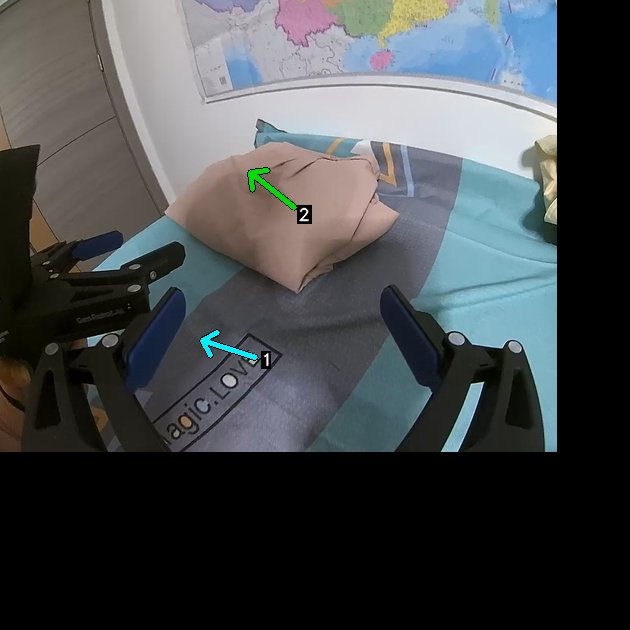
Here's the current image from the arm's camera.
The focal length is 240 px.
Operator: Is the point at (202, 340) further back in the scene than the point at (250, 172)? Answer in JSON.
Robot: {"estimate": false}
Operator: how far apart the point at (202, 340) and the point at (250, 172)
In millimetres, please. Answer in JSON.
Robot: {"estimate_mm": 250}
